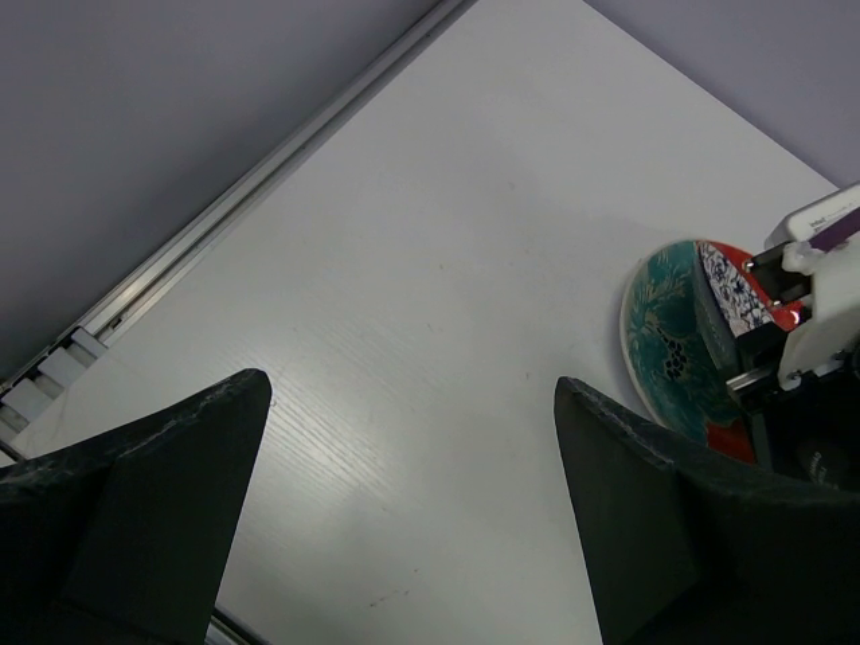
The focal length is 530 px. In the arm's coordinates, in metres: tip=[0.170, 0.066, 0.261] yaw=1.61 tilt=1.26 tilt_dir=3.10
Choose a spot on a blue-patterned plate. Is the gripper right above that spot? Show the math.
Blue-patterned plate: pixel (681, 390)
Going straight down, the gripper lands at: (337, 471)
Gap right in the picture ≈ 0.283 m
Gap up in the picture ≈ 0.073 m
Picture right, in the arm's axes = (cos(yaw), sin(yaw)) = (cos(1.61), sin(1.61)) = (-0.039, 0.999)
Picture up, in the arm's axes = (-sin(yaw), cos(yaw)) = (-0.999, -0.039)
Move = gap right × picture right + gap up × picture up = 0.283 × (-0.039, 0.999) + 0.073 × (-0.999, -0.039) = (-0.084, 0.280) m
Goal = tip + move = (0.170, 0.066) + (-0.084, 0.280) = (0.086, 0.346) m
Length of the move = √((-0.084)² + 0.280²) = 0.292 m
Lined up (within 0.02 m)? 0.292 ≥ 0.02, so no
